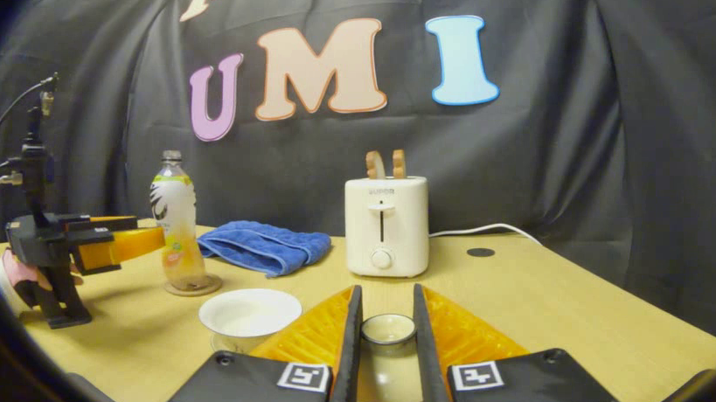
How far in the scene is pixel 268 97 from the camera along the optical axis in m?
0.817

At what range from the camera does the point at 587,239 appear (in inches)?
23.94

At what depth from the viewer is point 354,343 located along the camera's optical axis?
98mm

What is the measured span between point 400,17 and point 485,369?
937mm

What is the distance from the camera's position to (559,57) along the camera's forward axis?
55.8 cm

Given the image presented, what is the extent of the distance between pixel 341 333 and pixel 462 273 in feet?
1.402

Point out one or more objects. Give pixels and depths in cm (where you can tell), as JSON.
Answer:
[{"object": "teacup lid", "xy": [387, 333], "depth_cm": 12.4}, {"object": "bottle", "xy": [176, 225], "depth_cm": 34.9}, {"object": "open teacup", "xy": [250, 315]}]

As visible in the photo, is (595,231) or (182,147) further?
(182,147)

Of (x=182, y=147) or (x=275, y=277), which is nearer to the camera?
(x=275, y=277)

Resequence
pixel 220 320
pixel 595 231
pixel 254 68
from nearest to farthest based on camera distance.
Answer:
pixel 220 320 → pixel 595 231 → pixel 254 68

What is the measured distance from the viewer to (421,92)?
28.55 inches

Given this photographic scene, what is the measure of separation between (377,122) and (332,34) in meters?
0.372

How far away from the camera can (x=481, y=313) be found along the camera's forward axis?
0.317 m

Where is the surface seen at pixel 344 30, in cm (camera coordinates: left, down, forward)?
(6.1, -60.3, 73.1)

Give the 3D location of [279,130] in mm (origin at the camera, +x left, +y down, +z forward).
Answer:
(251, -243, 830)

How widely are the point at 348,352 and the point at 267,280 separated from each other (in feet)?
1.365

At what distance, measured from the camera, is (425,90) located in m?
0.722

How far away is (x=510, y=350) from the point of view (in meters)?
0.078
